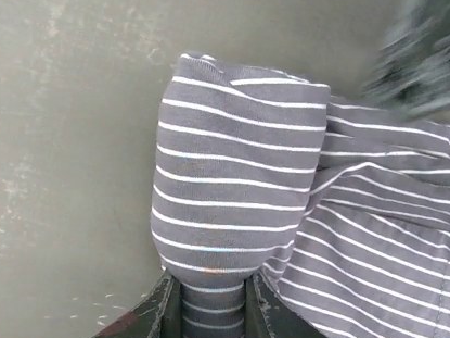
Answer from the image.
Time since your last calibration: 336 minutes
What is the remaining forward travel for the fingers to reach the spot near column 238, row 182, in centimetres?
=> 0.9 centimetres more.
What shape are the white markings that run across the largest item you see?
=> Long, thin, curving lines
Looking at the image, how far left or right of the fingertips is the spot near column 238, row 182, in centimetres?
=> 0.7 centimetres to the right, roughly.
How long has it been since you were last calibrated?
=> 336 minutes
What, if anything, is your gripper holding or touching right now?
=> My gripper is holding a piece of grey fabric with white stripes.
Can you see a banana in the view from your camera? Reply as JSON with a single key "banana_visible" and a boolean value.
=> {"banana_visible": false}
